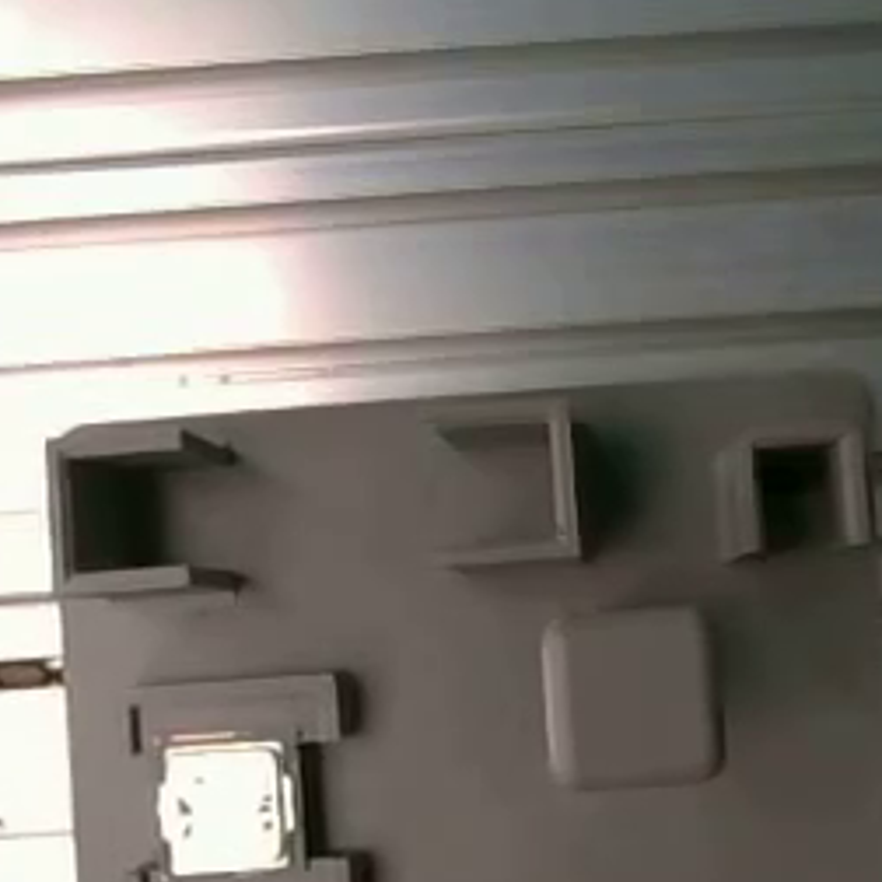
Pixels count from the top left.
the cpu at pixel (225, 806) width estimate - 35 millimeters
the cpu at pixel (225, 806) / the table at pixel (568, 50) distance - 221 millimeters
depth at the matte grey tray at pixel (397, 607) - 365 millimeters
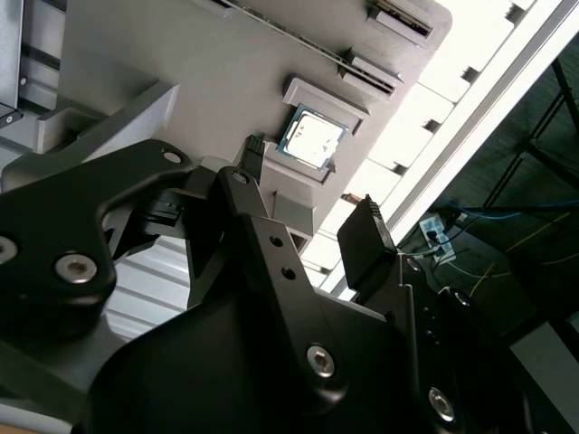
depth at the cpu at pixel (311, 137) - 245 millimeters
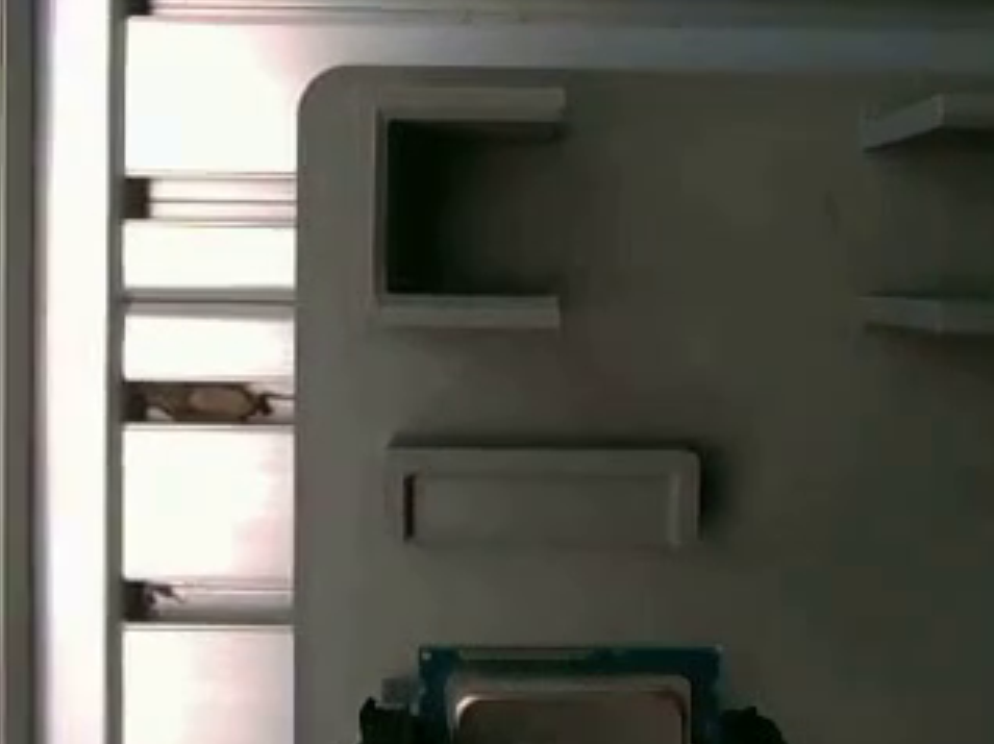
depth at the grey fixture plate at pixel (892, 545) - 238 millimeters
